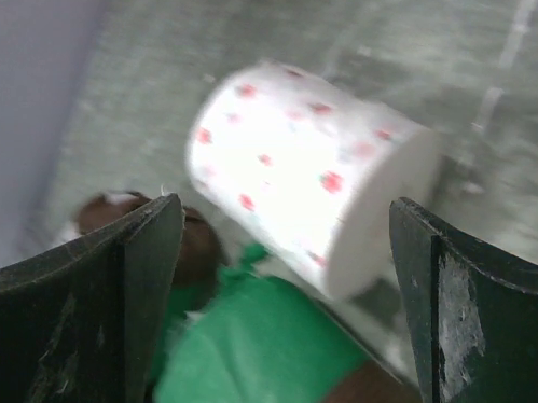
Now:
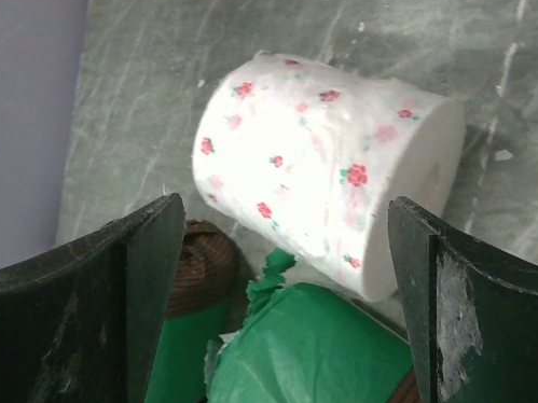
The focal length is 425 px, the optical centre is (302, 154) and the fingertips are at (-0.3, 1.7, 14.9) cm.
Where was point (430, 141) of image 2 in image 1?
[403, 164]
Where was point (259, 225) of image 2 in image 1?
[239, 215]
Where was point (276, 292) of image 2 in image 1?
[248, 281]
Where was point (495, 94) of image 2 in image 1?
[470, 130]
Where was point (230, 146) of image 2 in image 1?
[226, 140]
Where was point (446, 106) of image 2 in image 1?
[422, 134]
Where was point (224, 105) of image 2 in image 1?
[226, 102]
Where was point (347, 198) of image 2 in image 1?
[320, 202]
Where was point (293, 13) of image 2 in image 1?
[305, 28]
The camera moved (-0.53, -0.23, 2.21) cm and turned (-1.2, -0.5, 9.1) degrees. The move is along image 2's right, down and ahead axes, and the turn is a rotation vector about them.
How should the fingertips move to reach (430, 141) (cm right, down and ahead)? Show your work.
In image 1: (403, 164)
Lens distortion: small
With the camera's turn undone = (403, 164) rotated by (1.2, 0.5, -9.1) degrees = (407, 139)
Shift in x = 407 - 430 = -23 px
Pixels from centre = 407 - 302 = 105 px
Depth = (focal length * move right - pixels from centre * move ahead) / shift = (425 * (-0.53) - 105 * 2.21) / (-23) = (-225.25 - 232.05) / (-23) = -457.3 / (-23) = 19.9 cm
Right of the camera = (x - centre x) * depth / focal length = (430 - 302) * 19.9 / 425 = 6.0 cm
Down from the camera = (y - centre y) * depth / focal length = (141 - 154) * 19.9 / 425 = -0.6 cm
From the fingertips = (right, down, depth) - fingertips = (6.0, -0.6, 19.9) - (-0.3, 1.7, 14.9) = (6.3, -2.3, 5.0) cm
Between the fingers? no
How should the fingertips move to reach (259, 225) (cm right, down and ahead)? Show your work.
In image 1: (239, 215)
Lens distortion: small
With the camera's turn undone = (239, 215) rotated by (1.2, 0.5, -9.1) degrees = (253, 215)
Shift in y = 215 - 225 = -10 px
Pixels from centre = 215 - 154 = 61 px
Depth = (focal length * move down - pixels from centre * move ahead) / shift = (425 * (-0.23) - 61 * 2.21) / (-10) = (-97.75 - 134.81) / (-10) = -232.56 / (-10) = 23.3 cm
Right of the camera = (x - centre x) * depth / focal length = (259 - 302) * 23.3 / 425 = -2.4 cm
Down from the camera = (y - centre y) * depth / focal length = (225 - 154) * 23.3 / 425 = 3.9 cm
From the fingertips = (right, down, depth) - fingertips = (-2.4, 3.9, 23.3) - (-0.3, 1.7, 14.9) = (-2.1, 2.2, 8.4) cm
Between the fingers? no
